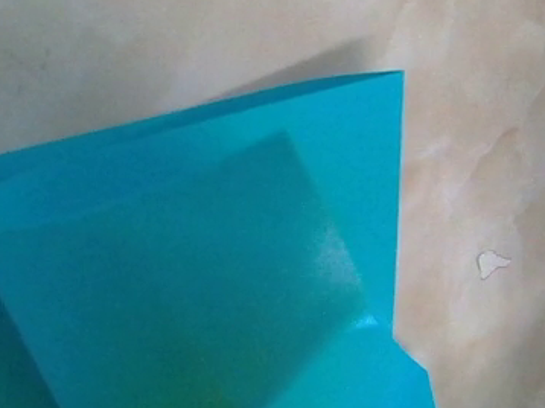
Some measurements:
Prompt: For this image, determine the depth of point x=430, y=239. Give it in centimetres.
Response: 11.8

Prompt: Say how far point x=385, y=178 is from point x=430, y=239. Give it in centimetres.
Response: 2.7

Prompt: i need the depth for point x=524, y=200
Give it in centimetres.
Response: 14.4

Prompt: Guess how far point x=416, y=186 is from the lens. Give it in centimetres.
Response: 11.1

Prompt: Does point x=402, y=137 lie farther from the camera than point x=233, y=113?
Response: yes

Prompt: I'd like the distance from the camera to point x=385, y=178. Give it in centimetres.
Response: 9.8

